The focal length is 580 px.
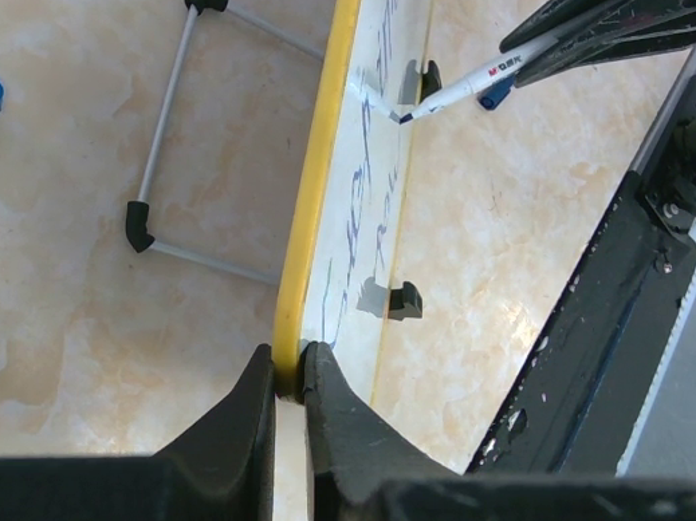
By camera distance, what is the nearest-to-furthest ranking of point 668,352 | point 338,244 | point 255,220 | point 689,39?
point 338,244, point 689,39, point 255,220, point 668,352

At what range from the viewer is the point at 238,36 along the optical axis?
338mm

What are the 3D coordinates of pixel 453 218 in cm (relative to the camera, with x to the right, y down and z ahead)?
(7.2, -2.9, 41.5)

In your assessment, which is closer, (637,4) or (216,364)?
(637,4)

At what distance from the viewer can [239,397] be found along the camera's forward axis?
105mm

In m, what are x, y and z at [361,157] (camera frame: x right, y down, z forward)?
(0.004, -0.032, 0.186)

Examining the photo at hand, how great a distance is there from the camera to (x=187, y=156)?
30.7 centimetres

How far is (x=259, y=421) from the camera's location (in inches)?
3.65

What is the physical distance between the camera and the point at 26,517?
0.098ft

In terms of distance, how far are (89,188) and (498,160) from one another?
0.979 ft

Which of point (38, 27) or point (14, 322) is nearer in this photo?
point (14, 322)

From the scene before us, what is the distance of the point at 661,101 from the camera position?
0.597 meters

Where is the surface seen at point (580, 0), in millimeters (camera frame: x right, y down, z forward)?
(95, -107, 251)

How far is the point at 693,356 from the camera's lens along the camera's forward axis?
54.8 centimetres

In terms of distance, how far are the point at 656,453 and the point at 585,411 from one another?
95mm

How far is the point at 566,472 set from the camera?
43.0 cm

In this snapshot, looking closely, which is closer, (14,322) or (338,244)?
(338,244)

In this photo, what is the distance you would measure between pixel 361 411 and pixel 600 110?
512 millimetres

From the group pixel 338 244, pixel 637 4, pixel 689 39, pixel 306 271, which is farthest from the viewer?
pixel 689 39

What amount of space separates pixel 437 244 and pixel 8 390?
0.274 metres

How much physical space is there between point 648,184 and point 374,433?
1.756ft

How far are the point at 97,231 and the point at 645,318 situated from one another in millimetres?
451

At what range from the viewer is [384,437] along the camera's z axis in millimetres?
88
